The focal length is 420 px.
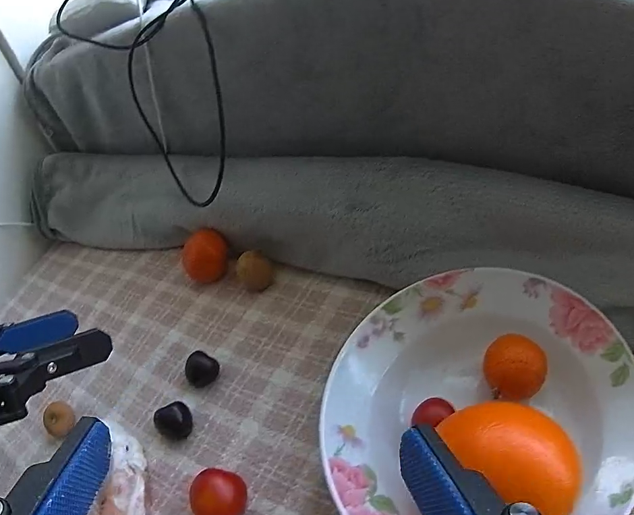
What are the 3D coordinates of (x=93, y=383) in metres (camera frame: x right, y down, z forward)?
(-0.173, 0.096, 0.279)

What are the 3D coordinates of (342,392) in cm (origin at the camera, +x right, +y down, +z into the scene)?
(1.4, 6.9, 20.7)

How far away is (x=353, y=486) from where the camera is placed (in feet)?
0.56

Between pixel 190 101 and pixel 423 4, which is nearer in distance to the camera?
pixel 423 4

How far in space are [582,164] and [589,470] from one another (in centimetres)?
16.8

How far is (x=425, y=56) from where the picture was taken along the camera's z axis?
21.6 centimetres

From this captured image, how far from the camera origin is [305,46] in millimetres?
243

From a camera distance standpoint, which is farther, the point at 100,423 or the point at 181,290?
the point at 181,290

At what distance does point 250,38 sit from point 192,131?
4.60 inches

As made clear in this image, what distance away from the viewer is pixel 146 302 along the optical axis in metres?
0.33

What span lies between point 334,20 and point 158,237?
9.69 inches

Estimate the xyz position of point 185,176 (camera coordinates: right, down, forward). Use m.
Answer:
(-0.108, -0.070, 0.333)

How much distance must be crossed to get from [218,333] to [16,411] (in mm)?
166

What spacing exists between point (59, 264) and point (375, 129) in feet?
1.21

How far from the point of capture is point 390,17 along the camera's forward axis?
0.21 m

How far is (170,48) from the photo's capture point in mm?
281

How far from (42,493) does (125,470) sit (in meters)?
0.16

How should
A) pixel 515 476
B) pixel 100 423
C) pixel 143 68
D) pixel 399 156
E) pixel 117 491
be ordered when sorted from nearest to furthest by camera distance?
1. pixel 100 423
2. pixel 515 476
3. pixel 117 491
4. pixel 399 156
5. pixel 143 68

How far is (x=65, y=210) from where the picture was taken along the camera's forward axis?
1.329 ft

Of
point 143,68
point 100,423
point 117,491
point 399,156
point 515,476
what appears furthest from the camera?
point 143,68

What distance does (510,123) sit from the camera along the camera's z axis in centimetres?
22.0

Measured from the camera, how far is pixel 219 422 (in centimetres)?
23.9

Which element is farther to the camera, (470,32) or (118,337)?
(118,337)
